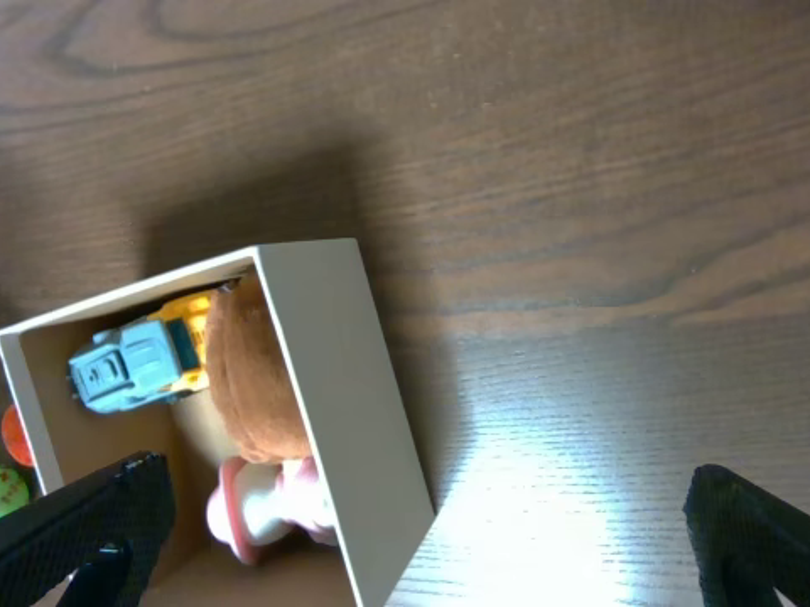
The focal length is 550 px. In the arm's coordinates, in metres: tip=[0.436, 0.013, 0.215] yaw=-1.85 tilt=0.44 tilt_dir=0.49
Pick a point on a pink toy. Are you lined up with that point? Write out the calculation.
Pink toy: pixel (270, 498)
Going straight down, the gripper lands at: (551, 319)
Gap right in the image ≈ -0.159 m
Gap up in the image ≈ -0.113 m
Image right, in the arm's axes = (cos(yaw), sin(yaw)) = (cos(-1.85), sin(-1.85)) = (-0.276, -0.961)
Image up, in the arm's axes = (-sin(yaw), cos(yaw)) = (0.961, -0.276)
Move = gap right × image right + gap up × image up = -0.159 × (-0.276, -0.961) + (-0.113) × (0.961, -0.276) = (-0.065, 0.184) m
New position = tip + move = (0.436, 0.013) + (-0.065, 0.184) = (0.371, 0.197) m
Length of the move = √((-0.065)² + 0.184²) = 0.195 m
Lined up (within 0.02 m)? 0.195 ≥ 0.02, so no
